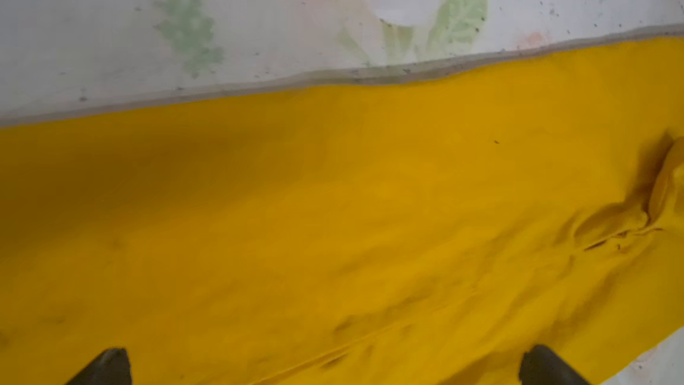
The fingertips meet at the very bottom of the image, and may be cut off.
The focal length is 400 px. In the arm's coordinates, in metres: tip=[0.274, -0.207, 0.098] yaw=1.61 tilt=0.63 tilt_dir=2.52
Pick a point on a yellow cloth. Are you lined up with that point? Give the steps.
Yellow cloth: at (324, 252)
Going straight down, the gripper lands at: (243, 276)
Offset right in the image: about 0.037 m
Offset up in the image: about 0.007 m
Image right, in the arm's axes = (cos(yaw), sin(yaw)) = (cos(1.61), sin(1.61)) = (-0.039, 0.999)
Image up, in the arm's axes = (-sin(yaw), cos(yaw)) = (-0.999, -0.039)
Move = offset right * image right + offset up * image up = 0.037 * (-0.039, 0.999) + 0.007 * (-0.999, -0.039) = (-0.008, 0.037) m
New position = tip + move = (0.274, -0.207) + (-0.008, 0.037) = (0.266, -0.170) m
Distance to move = sqrt((-0.008)^2 + 0.037^2) = 0.038 m
Lined up (within 0.02 m)? 0.038 >= 0.02, so no
